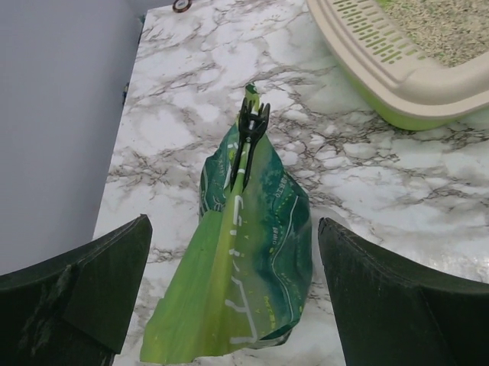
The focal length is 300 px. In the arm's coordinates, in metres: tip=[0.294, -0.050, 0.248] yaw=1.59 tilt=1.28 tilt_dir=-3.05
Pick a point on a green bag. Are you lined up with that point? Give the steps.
Green bag: at (237, 293)
Where the gripper would land, going straight down: (271, 258)
Error right in the picture ≈ -0.016 m
Error up in the picture ≈ -0.030 m
Picture right, in the arm's axes = (cos(yaw), sin(yaw)) = (cos(1.59), sin(1.59)) = (-0.019, 1.000)
Picture up, in the arm's axes = (-sin(yaw), cos(yaw)) = (-1.000, -0.019)
Move = error right × picture right + error up × picture up = -0.016 × (-0.019, 1.000) + (-0.030) × (-1.000, -0.019) = (0.030, -0.015) m
New position = tip + move = (0.294, -0.050) + (0.030, -0.015) = (0.324, -0.065) m
Length of the move = √(0.030² + (-0.015)²) = 0.034 m
Lined up (within 0.02 m)? 0.034 ≥ 0.02, so no
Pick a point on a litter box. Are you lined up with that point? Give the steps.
Litter box: at (416, 93)
Where the gripper would land, going straight down: (271, 258)
Error right in the picture ≈ 0.148 m
Error up in the picture ≈ 0.158 m
Picture right, in the arm's axes = (cos(yaw), sin(yaw)) = (cos(1.59), sin(1.59)) = (-0.019, 1.000)
Picture up, in the arm's axes = (-sin(yaw), cos(yaw)) = (-1.000, -0.019)
Move = error right × picture right + error up × picture up = 0.148 × (-0.019, 1.000) + 0.158 × (-1.000, -0.019) = (-0.161, 0.145) m
New position = tip + move = (0.294, -0.050) + (-0.161, 0.145) = (0.133, 0.095) m
Length of the move = √((-0.161)² + 0.145²) = 0.217 m
Lined up (within 0.02 m)? 0.217 ≥ 0.02, so no
